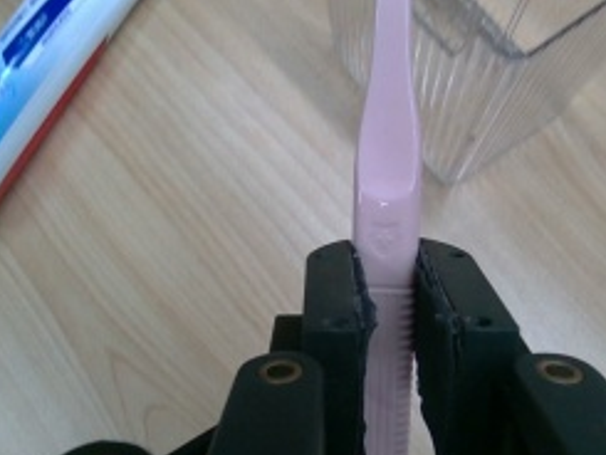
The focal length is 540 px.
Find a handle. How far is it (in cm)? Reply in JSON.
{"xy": [389, 117], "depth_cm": 9.9}
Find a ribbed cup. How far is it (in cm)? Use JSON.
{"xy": [505, 58], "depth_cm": 15.2}
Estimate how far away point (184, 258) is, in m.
0.249
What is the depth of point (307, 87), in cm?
27.3
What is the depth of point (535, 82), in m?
0.180
